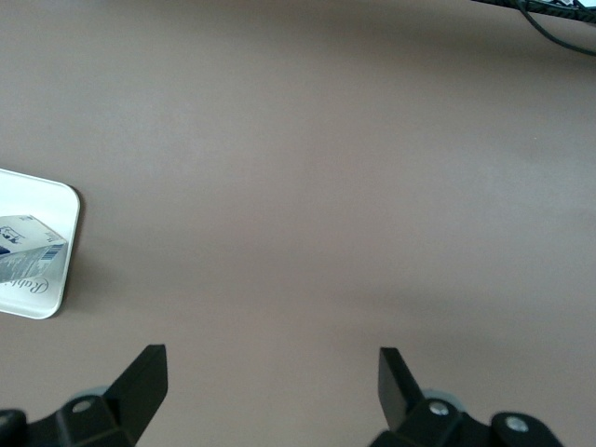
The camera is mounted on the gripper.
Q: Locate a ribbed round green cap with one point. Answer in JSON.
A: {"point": null}
